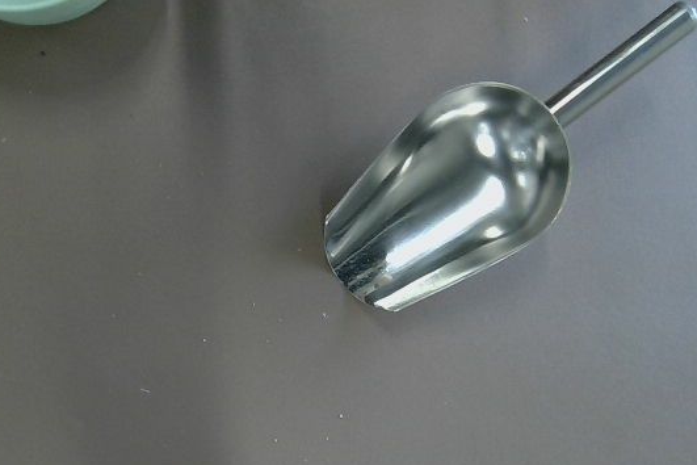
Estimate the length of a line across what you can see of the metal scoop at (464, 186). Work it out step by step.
Physical size ≈ 22.3 cm
Edges: (351, 289), (638, 31)
Size in the image = √((638 − 351)² + (289 − 31)²) = 386 px
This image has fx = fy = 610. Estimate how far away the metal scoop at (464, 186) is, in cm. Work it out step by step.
Depth = focal length × physical size / size in the image = 610 × 22.3 / 386 = 35.2 cm
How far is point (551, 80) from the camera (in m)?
0.385
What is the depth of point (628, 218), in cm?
38.6
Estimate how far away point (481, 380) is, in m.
0.381
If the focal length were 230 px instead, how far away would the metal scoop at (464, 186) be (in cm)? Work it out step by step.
Depth = focal length × physical size / size in the image = 230 × 22.3 / 386 = 13.3 cm
